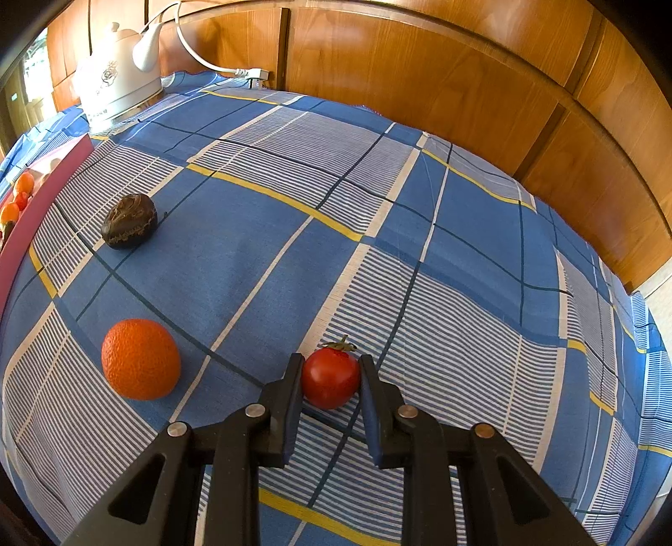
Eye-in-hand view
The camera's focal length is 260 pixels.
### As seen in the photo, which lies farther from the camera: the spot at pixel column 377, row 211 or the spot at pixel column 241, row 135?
the spot at pixel column 241, row 135

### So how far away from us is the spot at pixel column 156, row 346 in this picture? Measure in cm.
approx. 8.9 cm

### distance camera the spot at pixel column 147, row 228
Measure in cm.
approx. 13.4 cm

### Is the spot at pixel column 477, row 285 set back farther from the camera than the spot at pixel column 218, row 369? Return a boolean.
true

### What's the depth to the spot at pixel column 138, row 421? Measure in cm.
approx. 9.1 cm

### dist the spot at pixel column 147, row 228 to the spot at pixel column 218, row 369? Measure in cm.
approx. 10.5 cm

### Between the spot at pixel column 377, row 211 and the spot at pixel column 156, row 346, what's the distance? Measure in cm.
approx. 16.2 cm

